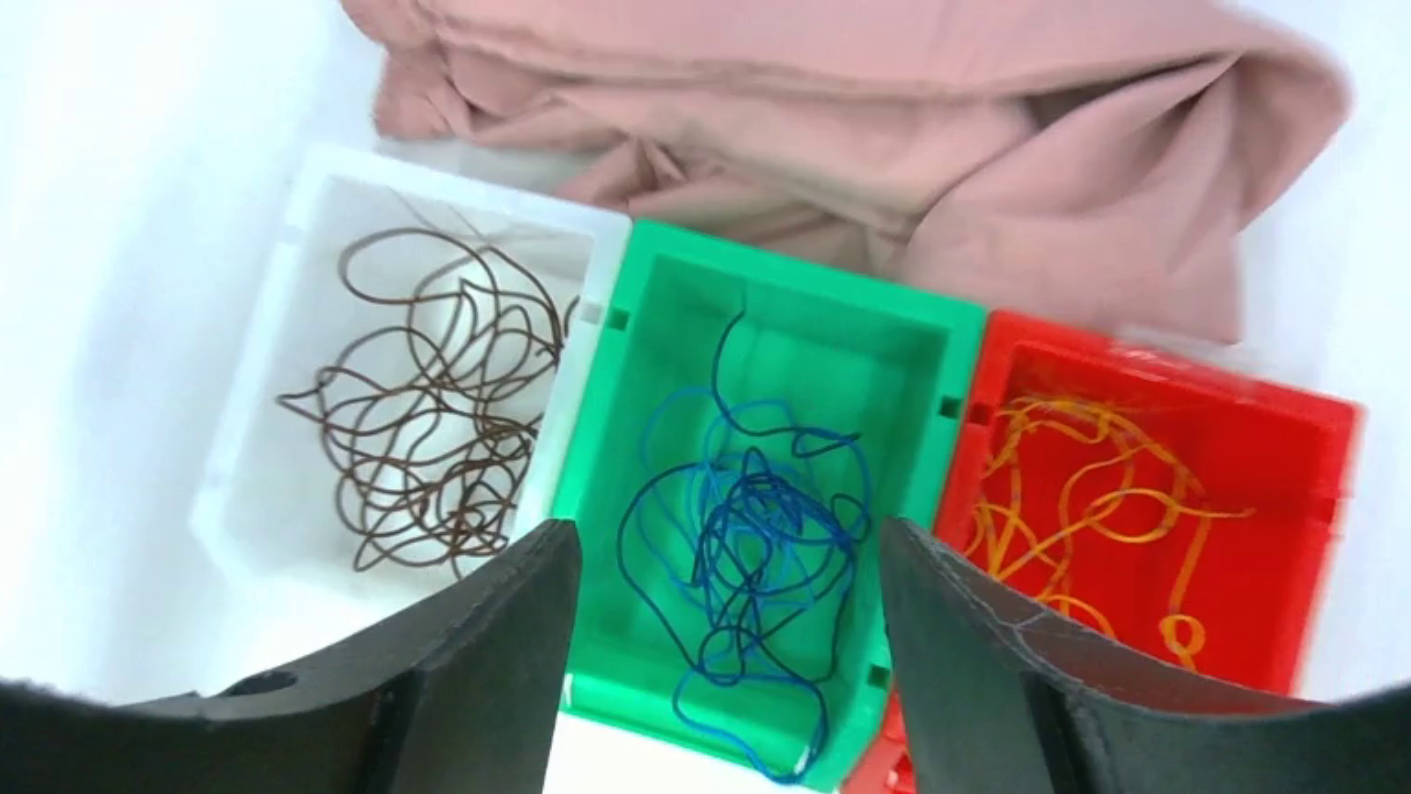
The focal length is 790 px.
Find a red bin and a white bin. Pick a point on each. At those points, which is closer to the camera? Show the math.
Red bin: pixel (1279, 549), depth ≈ 25.5 cm
White bin: pixel (371, 220), depth ≈ 29.6 cm
Depths: 25.5 < 29.6
Closer to the camera: red bin
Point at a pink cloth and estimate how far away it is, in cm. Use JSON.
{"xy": [878, 127], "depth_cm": 28.6}
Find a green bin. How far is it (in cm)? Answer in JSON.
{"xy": [842, 351], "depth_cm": 33.3}
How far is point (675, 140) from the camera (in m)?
0.296
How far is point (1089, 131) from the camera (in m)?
0.270
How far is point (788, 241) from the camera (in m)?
0.320
